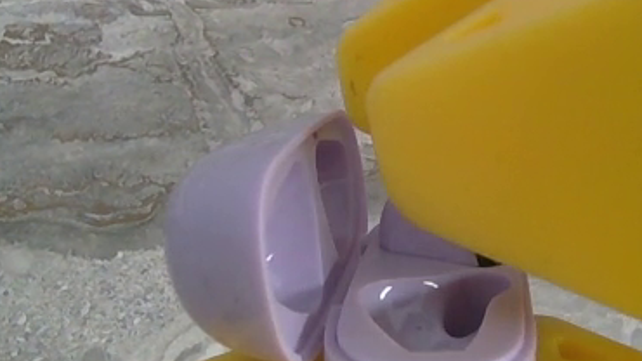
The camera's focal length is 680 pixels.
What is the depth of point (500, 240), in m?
0.062
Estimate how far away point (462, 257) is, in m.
0.079
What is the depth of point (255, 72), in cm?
43.2
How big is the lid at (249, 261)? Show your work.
Physical span ≈ 2.5 cm
Opposite edges: (217, 341), (308, 117)
Apparent span = √((308 − 217)² + (341 − 117)²) = 242 px
